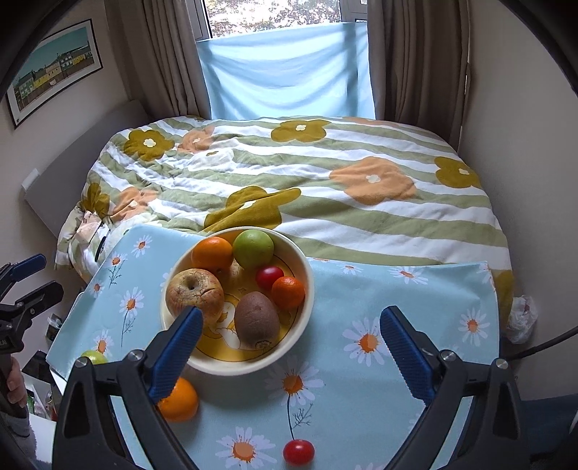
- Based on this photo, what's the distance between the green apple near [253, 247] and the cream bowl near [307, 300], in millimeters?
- The distance from the green apple near [253, 247] to the cream bowl near [307, 300] is 92 mm.
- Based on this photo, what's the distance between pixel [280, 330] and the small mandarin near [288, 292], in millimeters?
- The distance from pixel [280, 330] to the small mandarin near [288, 292] is 48 mm.
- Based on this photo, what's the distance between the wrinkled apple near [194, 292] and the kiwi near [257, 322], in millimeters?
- The distance from the wrinkled apple near [194, 292] to the kiwi near [257, 322] is 74 mm.
